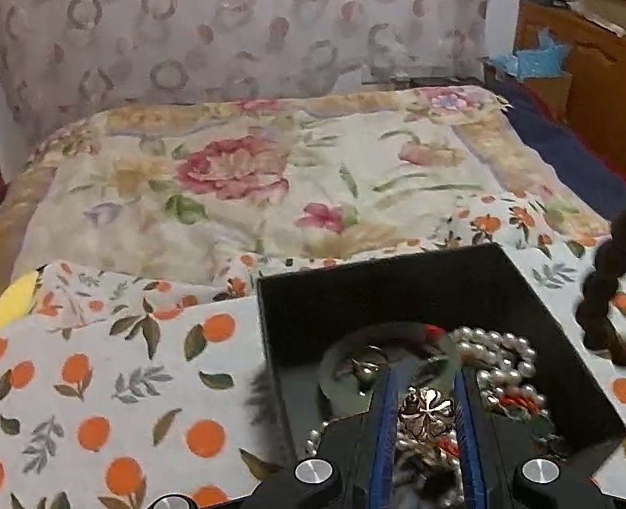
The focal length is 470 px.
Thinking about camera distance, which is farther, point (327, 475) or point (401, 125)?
point (401, 125)

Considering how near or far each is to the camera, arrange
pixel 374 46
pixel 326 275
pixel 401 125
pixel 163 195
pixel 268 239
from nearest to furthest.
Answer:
1. pixel 326 275
2. pixel 268 239
3. pixel 163 195
4. pixel 401 125
5. pixel 374 46

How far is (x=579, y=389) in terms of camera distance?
0.565 feet

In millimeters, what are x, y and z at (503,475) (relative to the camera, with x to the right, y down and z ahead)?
(34, 42, 75)

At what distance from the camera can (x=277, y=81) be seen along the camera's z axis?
1.943 m

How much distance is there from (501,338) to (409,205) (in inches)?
26.15

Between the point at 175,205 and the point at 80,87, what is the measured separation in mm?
1294

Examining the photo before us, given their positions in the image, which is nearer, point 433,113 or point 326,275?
point 326,275

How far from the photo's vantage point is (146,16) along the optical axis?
5.411ft

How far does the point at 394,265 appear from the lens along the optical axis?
0.230 m

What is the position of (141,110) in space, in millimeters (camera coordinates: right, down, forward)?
(-506, -398, 1231)

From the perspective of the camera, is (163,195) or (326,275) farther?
(163,195)

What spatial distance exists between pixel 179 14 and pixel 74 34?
0.463 meters

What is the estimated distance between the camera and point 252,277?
0.677 metres

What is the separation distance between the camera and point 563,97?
161.6cm

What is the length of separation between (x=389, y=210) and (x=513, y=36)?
1671mm

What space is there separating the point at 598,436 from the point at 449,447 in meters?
0.065

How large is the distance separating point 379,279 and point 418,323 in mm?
36

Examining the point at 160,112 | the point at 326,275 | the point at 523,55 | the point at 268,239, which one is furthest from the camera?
the point at 523,55

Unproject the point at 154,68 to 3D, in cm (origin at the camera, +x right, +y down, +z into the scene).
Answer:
(-70.4, -76.1, 179.2)

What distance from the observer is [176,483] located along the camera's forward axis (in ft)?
0.659

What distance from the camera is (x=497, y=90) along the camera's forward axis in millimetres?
1326

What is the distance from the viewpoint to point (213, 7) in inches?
66.57
